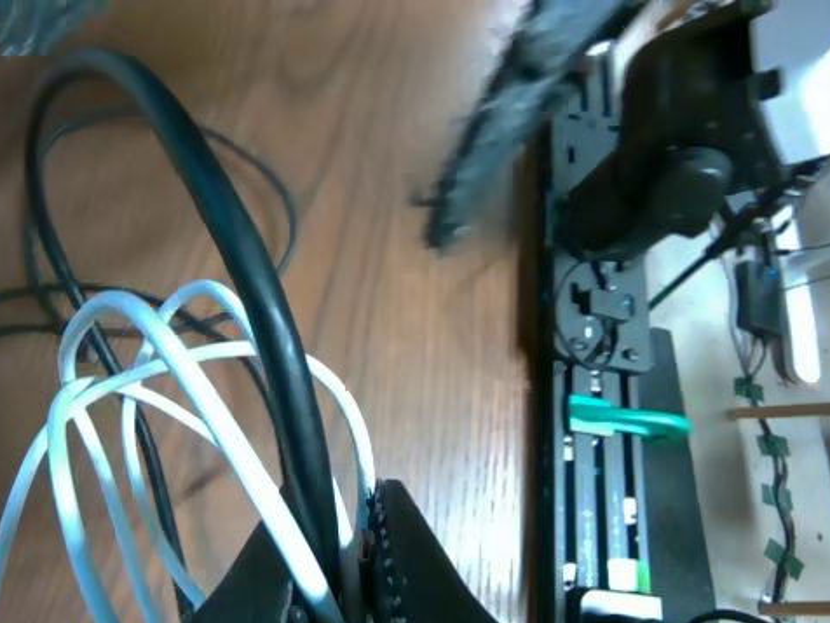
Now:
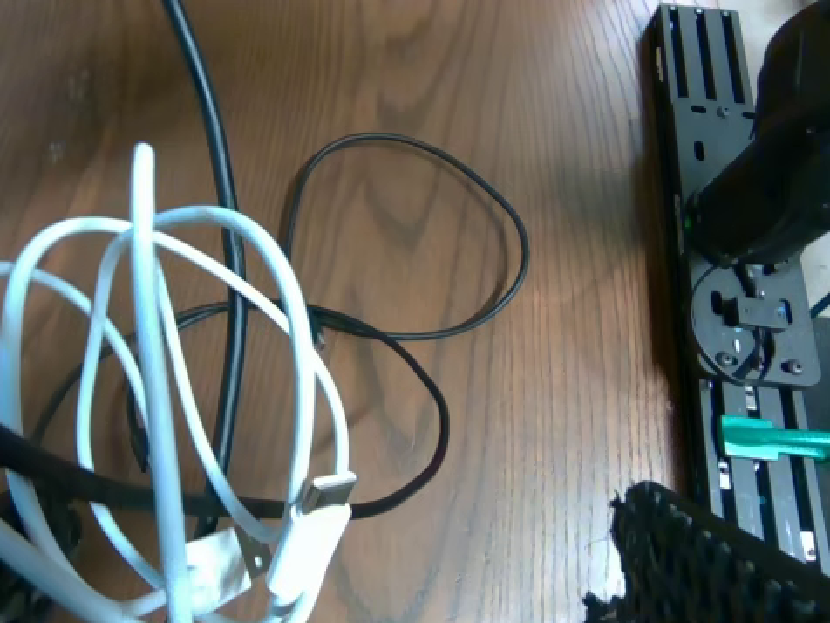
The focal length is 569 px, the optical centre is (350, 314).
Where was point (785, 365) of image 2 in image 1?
[625, 352]
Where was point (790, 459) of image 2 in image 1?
[622, 436]
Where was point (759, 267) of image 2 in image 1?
[611, 264]
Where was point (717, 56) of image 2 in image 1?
[592, 72]
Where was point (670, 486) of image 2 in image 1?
[521, 457]
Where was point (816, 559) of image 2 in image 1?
[635, 522]
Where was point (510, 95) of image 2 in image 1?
[407, 79]
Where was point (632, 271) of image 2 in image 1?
[504, 260]
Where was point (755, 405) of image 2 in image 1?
[599, 387]
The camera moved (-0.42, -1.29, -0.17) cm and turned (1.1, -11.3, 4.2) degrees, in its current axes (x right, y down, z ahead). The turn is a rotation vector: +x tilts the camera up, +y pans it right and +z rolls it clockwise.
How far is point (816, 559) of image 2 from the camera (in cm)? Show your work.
Same point in image 1: (635, 522)
Lens distortion: small
With the camera's turn undone = (635, 522) rotated by (-1.1, 11.3, -4.2) degrees = (814, 535)
Shift in y = 535 - 559 = -24 px
Pixels from centre = 535 - 314 = 221 px
Depth = (focal length * move down - pixels from centre * move ahead) / shift = (569 * (-1.29) - 221 * (-0.17)) / (-24) = (-734.01 - (-37.57)) / (-24) = -696.44 / (-24) = 29.0 cm
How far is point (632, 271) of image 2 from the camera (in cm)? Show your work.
Same point in image 1: (504, 260)
Lens distortion: small
With the camera's turn undone = (504, 260) rotated by (-1.1, 11.3, -4.2) degrees = (628, 251)
Shift in y = 251 - 271 = -20 px
Pixels from centre = 251 - 314 = -63 px
Depth = (focal length * move down - pixels from centre * move ahead) / shift = (569 * (-1.29) - (-63) * (-0.17)) / (-20) = (-734.01 - 10.71) / (-20) = -744.72 / (-20) = 37.2 cm
